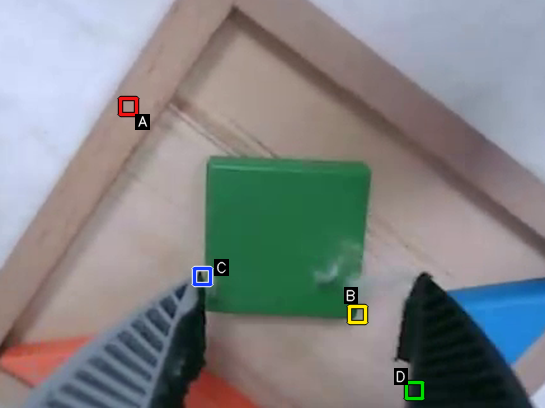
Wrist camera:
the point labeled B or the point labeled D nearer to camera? point labeled D
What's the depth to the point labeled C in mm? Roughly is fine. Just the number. 136
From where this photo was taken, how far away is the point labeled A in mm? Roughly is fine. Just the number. 130
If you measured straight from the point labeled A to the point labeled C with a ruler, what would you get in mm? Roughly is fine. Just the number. 43
